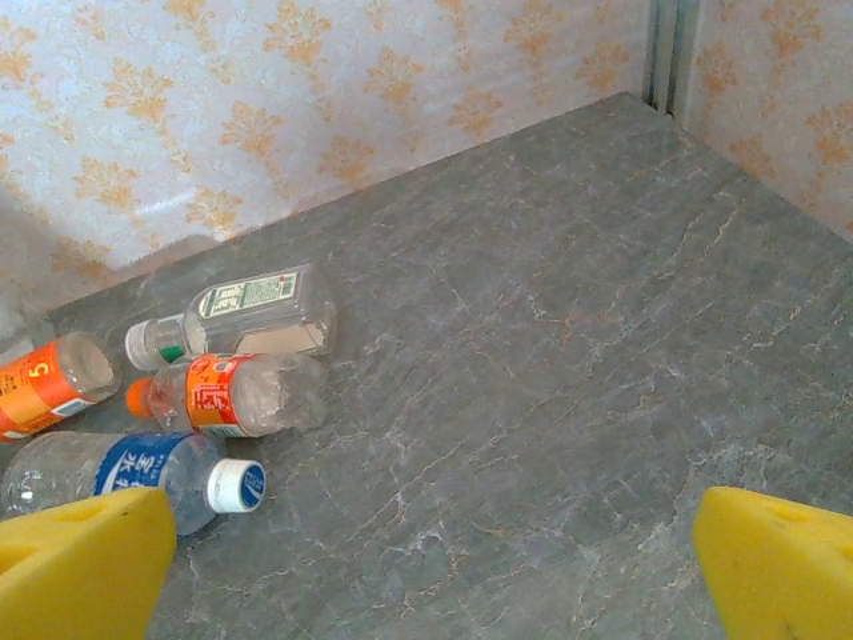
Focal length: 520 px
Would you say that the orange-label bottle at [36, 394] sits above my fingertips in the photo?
Yes.
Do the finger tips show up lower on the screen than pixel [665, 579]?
No.
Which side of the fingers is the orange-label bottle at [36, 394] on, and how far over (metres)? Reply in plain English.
I need to move sideways to line up with the orange-label bottle at [36, 394], and the move is 0.294 m left.
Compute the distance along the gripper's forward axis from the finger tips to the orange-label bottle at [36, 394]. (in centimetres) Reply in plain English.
Only counting the approach direction, the orange-label bottle at [36, 394] is forward of the fingertip plane by 25.1 cm.
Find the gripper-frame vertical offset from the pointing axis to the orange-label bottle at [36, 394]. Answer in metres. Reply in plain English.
In gripper coordinates, the vertical correction needed to align with the orange-label bottle at [36, 394] is 0.148 m down.
